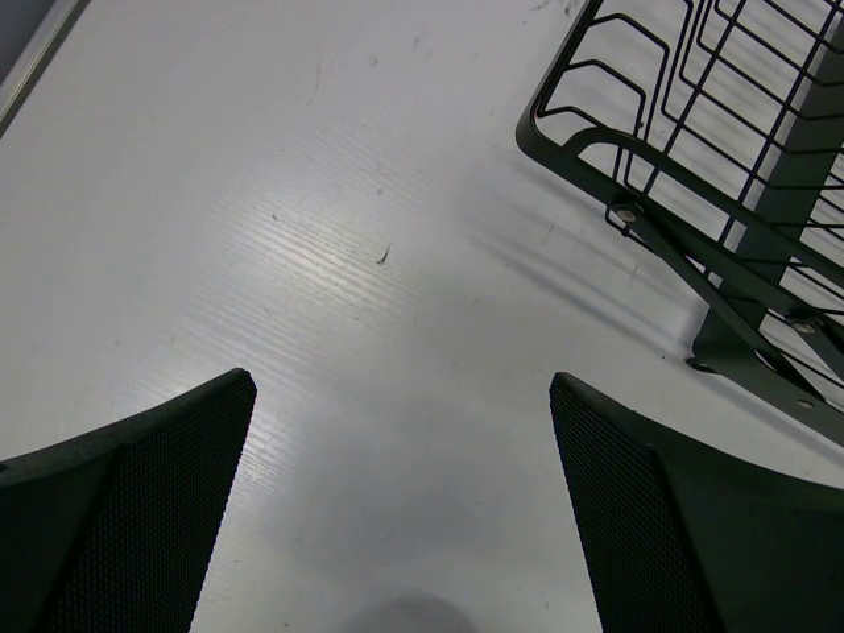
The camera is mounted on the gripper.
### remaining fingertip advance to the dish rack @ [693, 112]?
about 25 cm

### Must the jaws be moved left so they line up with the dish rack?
no

